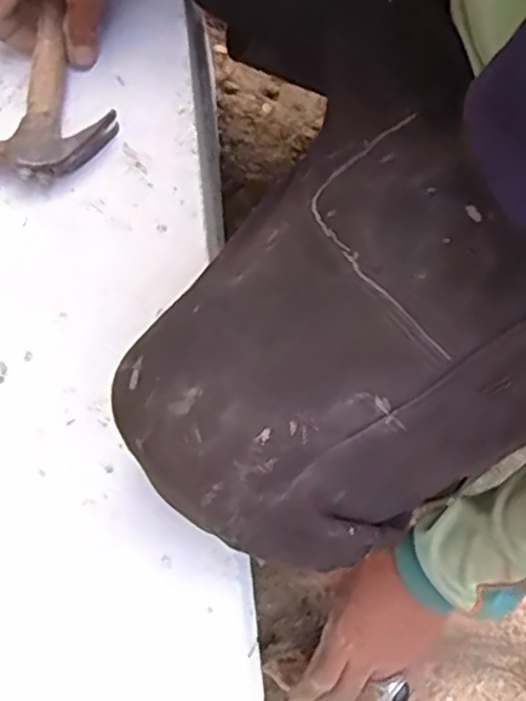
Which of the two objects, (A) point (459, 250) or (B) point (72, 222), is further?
(B) point (72, 222)

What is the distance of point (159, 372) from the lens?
34.7 cm

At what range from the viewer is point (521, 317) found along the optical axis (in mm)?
354

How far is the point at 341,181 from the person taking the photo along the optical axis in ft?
1.28

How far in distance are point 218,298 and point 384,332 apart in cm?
8.6

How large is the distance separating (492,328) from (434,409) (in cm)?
4.9

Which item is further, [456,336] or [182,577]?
[182,577]

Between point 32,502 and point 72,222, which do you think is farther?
point 72,222

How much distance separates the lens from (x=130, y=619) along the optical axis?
440 mm

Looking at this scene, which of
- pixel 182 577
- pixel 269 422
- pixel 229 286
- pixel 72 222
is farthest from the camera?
pixel 72 222

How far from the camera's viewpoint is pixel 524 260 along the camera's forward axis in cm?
35.8

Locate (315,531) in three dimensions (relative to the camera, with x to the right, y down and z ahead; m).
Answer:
(0.026, 0.090, 0.348)

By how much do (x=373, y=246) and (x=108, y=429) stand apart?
0.732 ft

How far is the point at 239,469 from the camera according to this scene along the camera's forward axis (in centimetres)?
33.4

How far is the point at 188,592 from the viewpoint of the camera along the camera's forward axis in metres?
0.44

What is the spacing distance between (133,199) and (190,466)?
0.25 metres

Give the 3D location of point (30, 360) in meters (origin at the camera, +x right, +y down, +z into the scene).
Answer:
(-0.160, 0.007, 0.488)

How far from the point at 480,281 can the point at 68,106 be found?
1.127 feet

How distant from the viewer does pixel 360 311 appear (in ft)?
1.11

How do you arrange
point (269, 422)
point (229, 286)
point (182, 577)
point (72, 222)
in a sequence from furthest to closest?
point (72, 222) → point (182, 577) → point (229, 286) → point (269, 422)

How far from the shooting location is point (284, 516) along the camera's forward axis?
34.3 cm

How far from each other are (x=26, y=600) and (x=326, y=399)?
25.1 cm

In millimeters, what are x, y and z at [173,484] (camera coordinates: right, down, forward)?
(-44, 67, 352)
